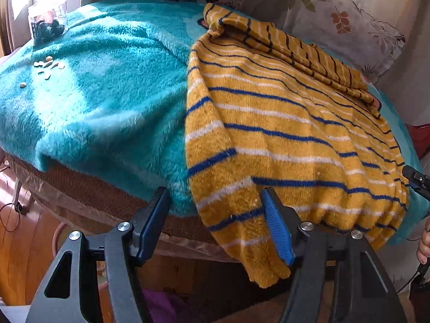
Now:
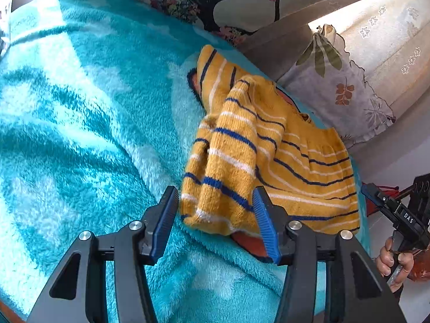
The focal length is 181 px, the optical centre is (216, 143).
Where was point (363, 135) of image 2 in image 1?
[382, 64]
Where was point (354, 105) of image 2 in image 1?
[356, 31]
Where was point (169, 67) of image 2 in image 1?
[183, 19]
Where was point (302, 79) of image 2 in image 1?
[300, 20]
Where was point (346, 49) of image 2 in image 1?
out of view
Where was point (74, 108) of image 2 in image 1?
[124, 33]
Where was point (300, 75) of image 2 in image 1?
[297, 17]
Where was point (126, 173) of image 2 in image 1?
[156, 47]
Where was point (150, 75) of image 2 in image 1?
[170, 22]
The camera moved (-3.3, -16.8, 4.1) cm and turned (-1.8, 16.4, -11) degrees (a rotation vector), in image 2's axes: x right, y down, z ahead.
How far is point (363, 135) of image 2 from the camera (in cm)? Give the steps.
Match in image 1: (382, 64)
Lens distortion: too large to triangulate
Depth by eye ≈ 52.2 cm
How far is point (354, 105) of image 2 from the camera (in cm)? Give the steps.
Match in image 1: (356, 31)
Lens distortion: too large to triangulate
Depth by eye ≈ 41.3 cm
